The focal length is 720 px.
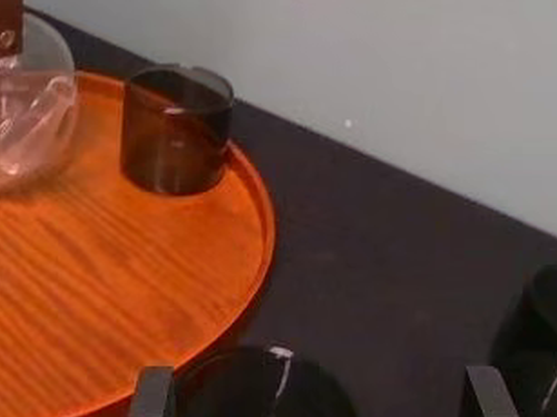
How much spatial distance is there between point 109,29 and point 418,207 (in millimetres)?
340

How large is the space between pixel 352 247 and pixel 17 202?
0.639 feet

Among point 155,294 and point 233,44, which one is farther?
point 233,44

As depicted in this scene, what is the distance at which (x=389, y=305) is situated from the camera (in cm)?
38.6

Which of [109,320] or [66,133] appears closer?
[109,320]

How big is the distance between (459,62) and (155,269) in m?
0.254

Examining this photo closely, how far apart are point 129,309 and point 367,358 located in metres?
0.118

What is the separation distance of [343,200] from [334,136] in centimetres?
10.7

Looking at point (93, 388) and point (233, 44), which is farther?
point (233, 44)

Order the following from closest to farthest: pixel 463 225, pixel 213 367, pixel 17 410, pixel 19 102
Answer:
pixel 213 367
pixel 17 410
pixel 19 102
pixel 463 225

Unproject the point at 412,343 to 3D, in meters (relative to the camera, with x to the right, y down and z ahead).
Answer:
(0.068, 0.068, 0.364)

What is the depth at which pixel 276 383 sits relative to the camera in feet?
0.902

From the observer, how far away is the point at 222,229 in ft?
1.368

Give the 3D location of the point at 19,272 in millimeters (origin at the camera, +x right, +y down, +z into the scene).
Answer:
(-129, 32, 360)

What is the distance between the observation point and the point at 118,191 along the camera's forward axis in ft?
1.416

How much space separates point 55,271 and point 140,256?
0.146ft

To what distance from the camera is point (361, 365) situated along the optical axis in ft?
1.136

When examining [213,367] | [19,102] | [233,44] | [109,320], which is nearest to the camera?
[213,367]

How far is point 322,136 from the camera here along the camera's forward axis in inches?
21.36

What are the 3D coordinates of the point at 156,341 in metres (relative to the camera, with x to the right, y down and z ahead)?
(-0.056, 0.061, 0.335)

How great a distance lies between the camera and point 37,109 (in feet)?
1.258

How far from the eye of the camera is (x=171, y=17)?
0.604 m

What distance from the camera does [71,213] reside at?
40.7cm
